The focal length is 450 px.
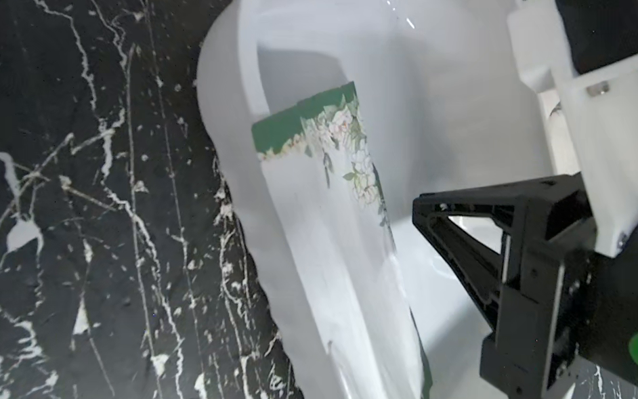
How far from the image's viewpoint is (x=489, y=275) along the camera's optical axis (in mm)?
201

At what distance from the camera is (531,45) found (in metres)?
0.145

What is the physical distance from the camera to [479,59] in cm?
21.6

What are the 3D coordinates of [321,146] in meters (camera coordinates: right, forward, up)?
(0.001, 0.147, 0.016)

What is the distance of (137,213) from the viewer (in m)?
0.173

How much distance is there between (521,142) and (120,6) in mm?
183

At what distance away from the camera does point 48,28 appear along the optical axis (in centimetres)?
15.6

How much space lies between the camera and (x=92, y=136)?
164mm

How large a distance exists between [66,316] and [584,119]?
0.178m

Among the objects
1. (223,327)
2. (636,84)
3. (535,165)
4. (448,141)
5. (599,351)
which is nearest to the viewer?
(636,84)

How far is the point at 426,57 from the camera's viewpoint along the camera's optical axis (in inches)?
9.24

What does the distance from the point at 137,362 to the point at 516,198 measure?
0.150m

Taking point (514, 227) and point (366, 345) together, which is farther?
point (514, 227)

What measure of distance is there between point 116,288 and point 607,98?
0.174 m

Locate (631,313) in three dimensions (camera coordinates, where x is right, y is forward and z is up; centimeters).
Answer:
(10.1, 13.9, -3.4)

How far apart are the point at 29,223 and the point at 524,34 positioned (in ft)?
0.566

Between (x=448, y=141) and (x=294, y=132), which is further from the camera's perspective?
(x=448, y=141)

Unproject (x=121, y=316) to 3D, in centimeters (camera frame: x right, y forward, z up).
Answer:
(-6.8, 17.1, -3.7)

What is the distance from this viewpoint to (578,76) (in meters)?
0.135

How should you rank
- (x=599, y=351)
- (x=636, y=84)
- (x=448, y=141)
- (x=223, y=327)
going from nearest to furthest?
1. (x=636, y=84)
2. (x=599, y=351)
3. (x=223, y=327)
4. (x=448, y=141)

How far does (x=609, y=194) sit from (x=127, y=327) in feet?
0.555

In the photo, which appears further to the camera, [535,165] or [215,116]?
[535,165]

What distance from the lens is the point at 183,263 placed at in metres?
0.183
